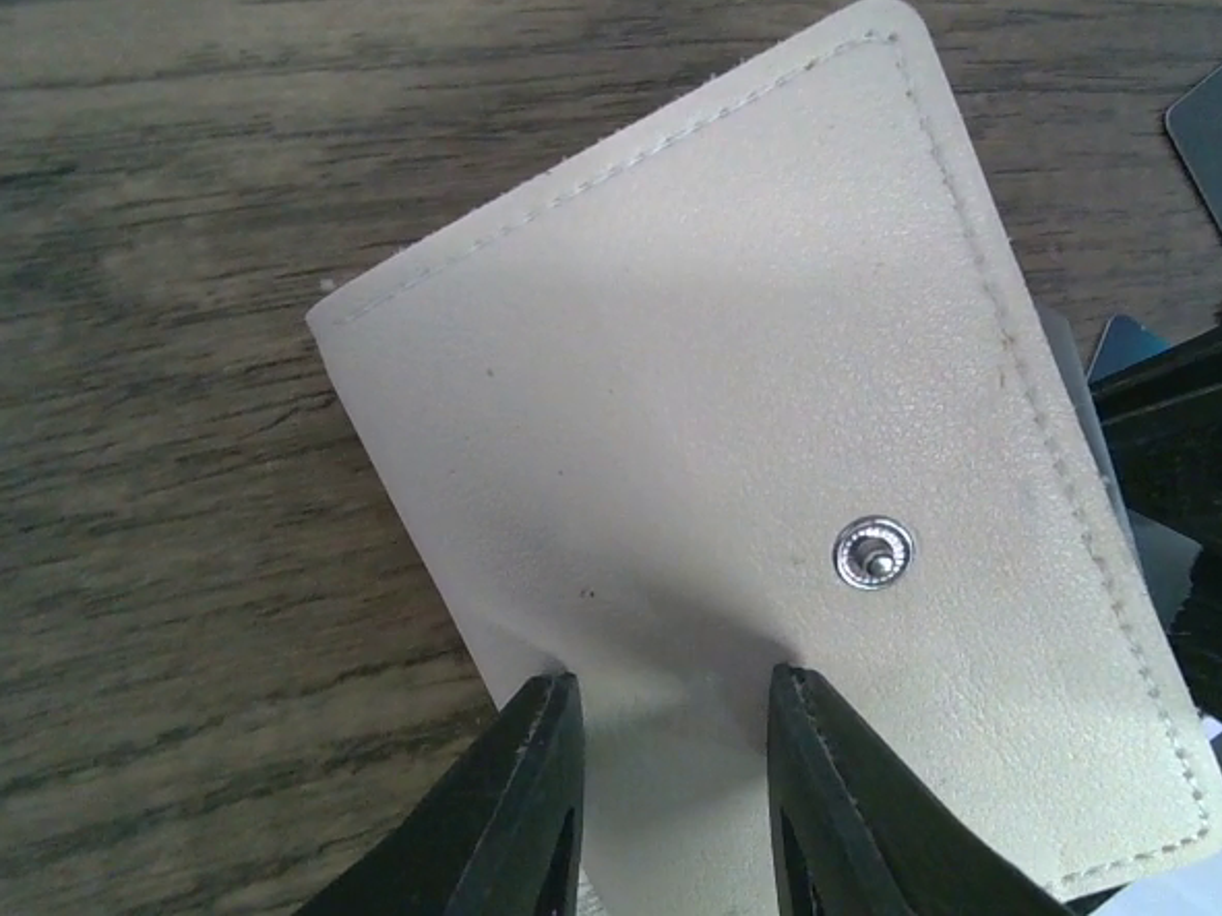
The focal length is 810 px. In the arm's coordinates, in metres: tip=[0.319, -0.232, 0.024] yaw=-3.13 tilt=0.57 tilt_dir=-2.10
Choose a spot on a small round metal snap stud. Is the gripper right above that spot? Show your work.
Small round metal snap stud: at (873, 555)
Spot straight below the gripper: (675, 722)
Error right in the image: about 0.019 m
Error up in the image: about 0.021 m
Image right, in the arm's axes = (cos(yaw), sin(yaw)) = (cos(-3.13), sin(-3.13)) = (-1.000, -0.012)
Image up, in the arm's axes = (-sin(yaw), cos(yaw)) = (0.012, -1.000)
Move = error right * image right + error up * image up = 0.019 * (-1.000, -0.012) + 0.021 * (0.012, -1.000) = (-0.019, -0.021) m
Goal = tip + move = (0.319, -0.232) + (-0.019, -0.021) = (0.300, -0.253) m
Length of the move = sqrt((-0.019)^2 + (-0.021)^2) = 0.028 m
Lined up (within 0.02 m)? 0.028 >= 0.02, so no
